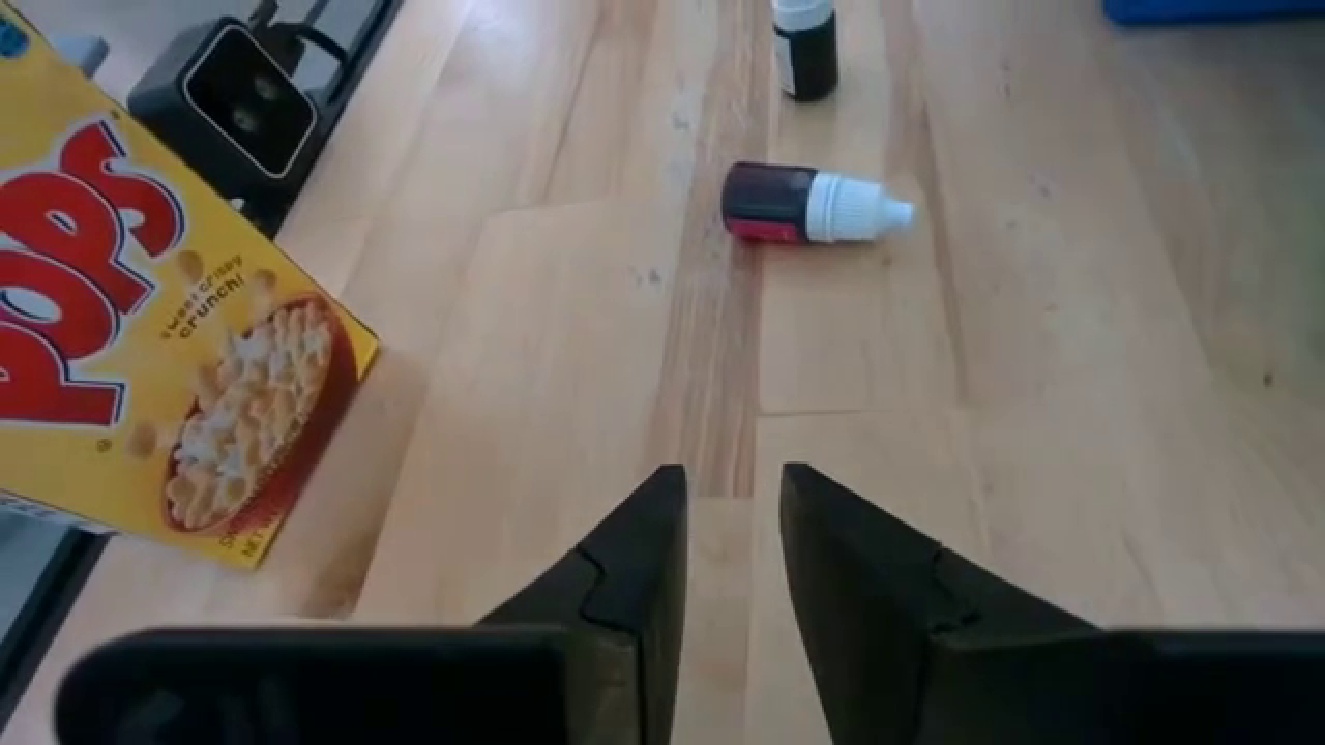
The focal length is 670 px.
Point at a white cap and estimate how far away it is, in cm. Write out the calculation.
Location: (854, 214)
Edge pixels: (808, 206), (914, 206)
Size in pixels = 914 − 808 = 106 px
Actual size ≈ 2.7 cm
Depth = focal length × actual size ÷ size in pixels = 670 × 2.7 ÷ 106 = 17.1 cm
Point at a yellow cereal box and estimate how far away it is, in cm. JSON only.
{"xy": [187, 359], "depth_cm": 14.8}
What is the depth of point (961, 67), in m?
0.203
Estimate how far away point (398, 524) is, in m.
0.168
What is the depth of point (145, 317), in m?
0.139
